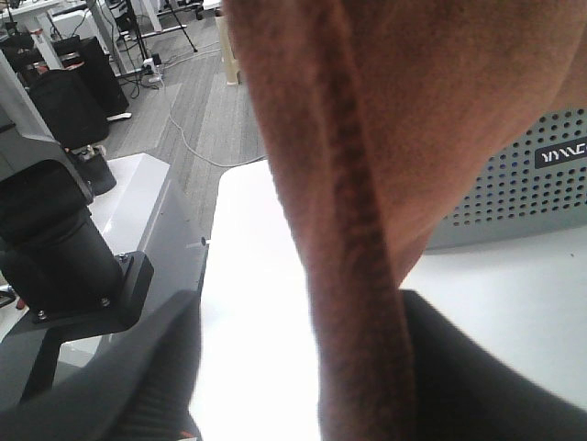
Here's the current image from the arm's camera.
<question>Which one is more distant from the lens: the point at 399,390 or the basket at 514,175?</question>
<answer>the basket at 514,175</answer>
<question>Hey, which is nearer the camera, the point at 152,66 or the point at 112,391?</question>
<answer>the point at 112,391</answer>
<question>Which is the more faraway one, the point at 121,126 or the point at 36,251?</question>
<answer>the point at 121,126</answer>
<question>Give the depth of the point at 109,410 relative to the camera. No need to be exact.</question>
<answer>7 cm</answer>
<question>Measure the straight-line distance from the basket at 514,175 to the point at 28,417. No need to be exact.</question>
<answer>44 cm</answer>
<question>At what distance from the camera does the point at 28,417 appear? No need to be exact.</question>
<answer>6 cm</answer>
